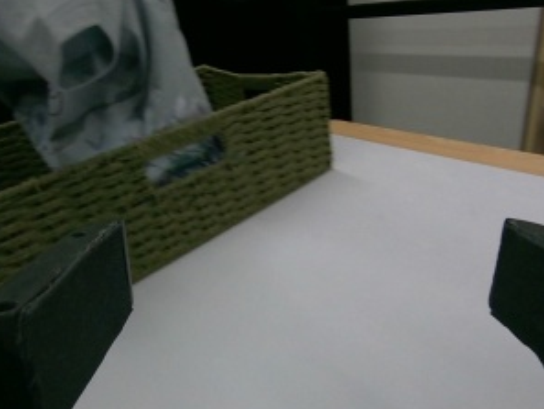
Question: Give the 3D distance separating point x=189, y=246 and point x=207, y=343.
Answer: 12.5 centimeters

Question: Distance of point x=229, y=393 from the lens?
Answer: 24.7 centimeters

Question: Not the pixel distance, the real one: how far is the hanging garment at x=88, y=63 from the basket at x=253, y=153?
Answer: 16.9 centimeters

Question: What's the range from the camera to the basket at x=253, y=153?
Answer: 41.0 centimeters

Question: Seen from the camera, which is farther off, the hanging garment at x=88, y=63 or point x=189, y=246?
Answer: point x=189, y=246

Question: Find the real distance, not the image one, between point x=438, y=323 and point x=123, y=345.
Answer: 22.8 centimeters

Question: What distance is point x=123, y=345 from the camera at?
Answer: 29.8 centimeters

Question: What's nearer the camera in this picture, point x=261, y=351 or point x=352, y=8?
Answer: point x=261, y=351

